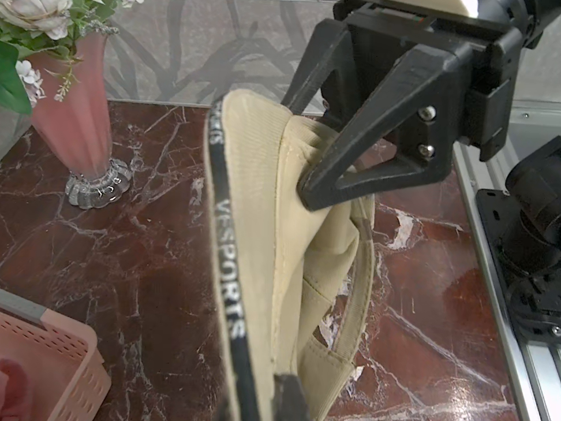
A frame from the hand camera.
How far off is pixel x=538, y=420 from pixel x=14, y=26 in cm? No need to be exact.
58 centimetres
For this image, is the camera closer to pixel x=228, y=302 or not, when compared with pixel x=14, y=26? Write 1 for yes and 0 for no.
1
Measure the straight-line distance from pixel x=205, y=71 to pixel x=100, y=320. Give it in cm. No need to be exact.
46 centimetres
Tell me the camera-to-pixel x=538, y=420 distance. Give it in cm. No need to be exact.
39 centimetres
